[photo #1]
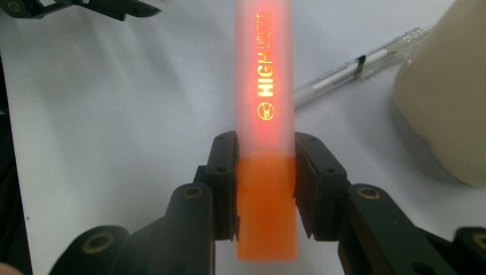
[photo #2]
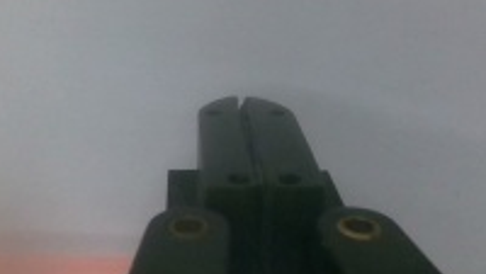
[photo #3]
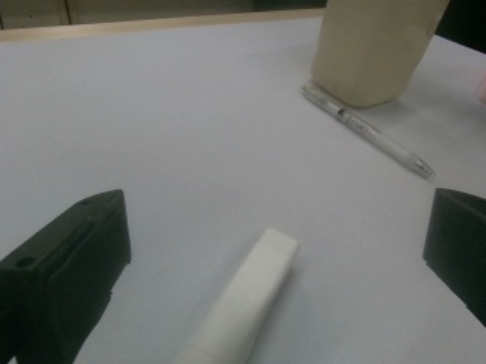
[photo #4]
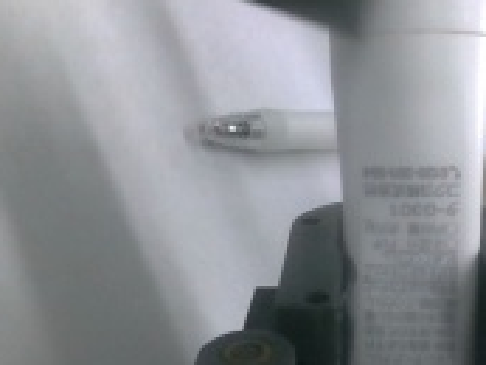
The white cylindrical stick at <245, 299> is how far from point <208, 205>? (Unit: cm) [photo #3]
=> 7.9 centimeters
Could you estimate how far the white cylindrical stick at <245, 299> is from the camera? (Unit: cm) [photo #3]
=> 13.7 centimeters
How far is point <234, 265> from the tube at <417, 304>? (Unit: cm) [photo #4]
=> 7.1 centimeters
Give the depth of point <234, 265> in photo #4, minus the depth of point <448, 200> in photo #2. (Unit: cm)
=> 2.5 centimeters
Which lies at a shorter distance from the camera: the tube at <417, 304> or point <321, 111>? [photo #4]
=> the tube at <417, 304>
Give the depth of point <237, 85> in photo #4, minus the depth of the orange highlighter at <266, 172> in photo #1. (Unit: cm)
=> 9.5 centimeters
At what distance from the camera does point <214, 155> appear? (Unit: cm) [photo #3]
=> 24.1 centimeters
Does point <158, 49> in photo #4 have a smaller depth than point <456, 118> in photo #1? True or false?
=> false
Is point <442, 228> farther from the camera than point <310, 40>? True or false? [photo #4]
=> false
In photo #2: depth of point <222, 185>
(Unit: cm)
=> 7.8 centimeters
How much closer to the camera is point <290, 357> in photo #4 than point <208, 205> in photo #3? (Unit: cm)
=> 13.7 centimeters
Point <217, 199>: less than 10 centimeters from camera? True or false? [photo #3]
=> false
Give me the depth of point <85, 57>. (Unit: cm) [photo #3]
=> 32.9 centimeters
